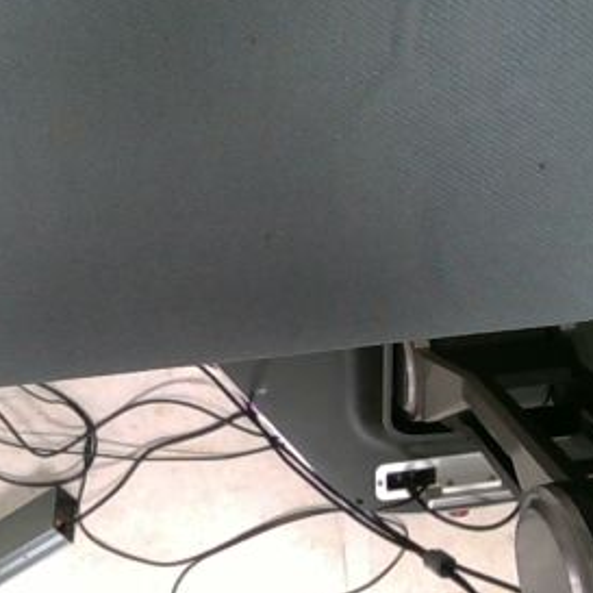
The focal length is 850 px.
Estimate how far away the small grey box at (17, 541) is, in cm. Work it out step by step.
Actual size ≈ 9.4 cm
Endpoints: (3, 517), (31, 564)
Size in the image = sqrt((31 - 3)^2 + (564 - 517)^2) = 55 px
Distance = focal length * actual size / size in the image = 850 * 9.4 / 55 = 145.3 cm
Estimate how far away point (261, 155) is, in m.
0.181
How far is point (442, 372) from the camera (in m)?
0.801
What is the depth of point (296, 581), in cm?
154.4
